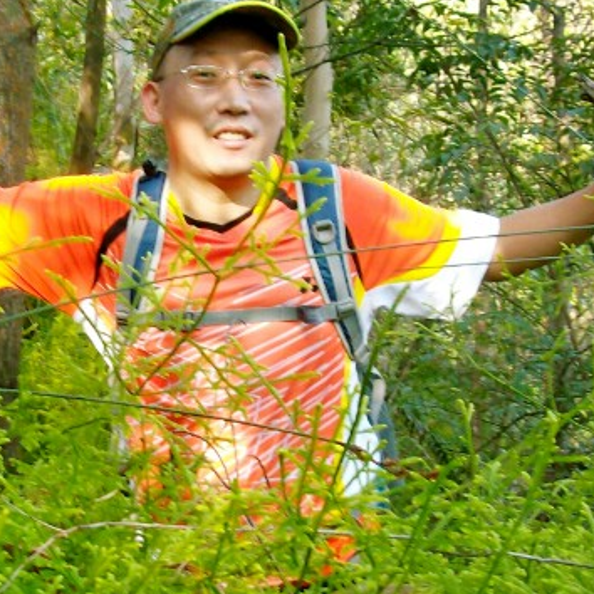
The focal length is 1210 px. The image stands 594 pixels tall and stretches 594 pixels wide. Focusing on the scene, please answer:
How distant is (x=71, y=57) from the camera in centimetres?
651

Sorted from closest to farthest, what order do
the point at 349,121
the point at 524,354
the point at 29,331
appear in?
the point at 29,331 → the point at 524,354 → the point at 349,121

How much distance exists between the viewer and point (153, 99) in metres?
2.51

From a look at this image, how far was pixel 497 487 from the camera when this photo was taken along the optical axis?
3.20 ft

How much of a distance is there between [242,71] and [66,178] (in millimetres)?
404

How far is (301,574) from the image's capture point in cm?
80

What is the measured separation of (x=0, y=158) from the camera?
2.96m

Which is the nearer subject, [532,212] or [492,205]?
[532,212]

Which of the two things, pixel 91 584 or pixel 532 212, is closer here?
pixel 91 584

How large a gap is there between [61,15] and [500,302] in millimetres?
3662

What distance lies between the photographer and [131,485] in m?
0.99

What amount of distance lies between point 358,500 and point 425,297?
1566 millimetres

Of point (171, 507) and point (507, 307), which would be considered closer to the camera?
point (171, 507)

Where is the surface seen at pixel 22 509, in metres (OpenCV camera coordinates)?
(-0.19, 0.15, 0.85)

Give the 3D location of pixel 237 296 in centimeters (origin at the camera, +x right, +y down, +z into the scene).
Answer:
(-11, 0, 217)

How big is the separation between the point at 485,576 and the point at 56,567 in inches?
11.3

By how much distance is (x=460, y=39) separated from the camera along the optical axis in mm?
6711

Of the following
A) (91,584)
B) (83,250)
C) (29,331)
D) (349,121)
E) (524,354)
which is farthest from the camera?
(349,121)

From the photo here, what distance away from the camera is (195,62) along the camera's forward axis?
237 cm

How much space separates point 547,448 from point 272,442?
100 centimetres

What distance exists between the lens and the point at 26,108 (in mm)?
3016

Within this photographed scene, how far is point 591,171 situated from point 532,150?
0.43 m

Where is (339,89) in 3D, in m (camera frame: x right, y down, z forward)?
(0.24, -1.19, 6.96)
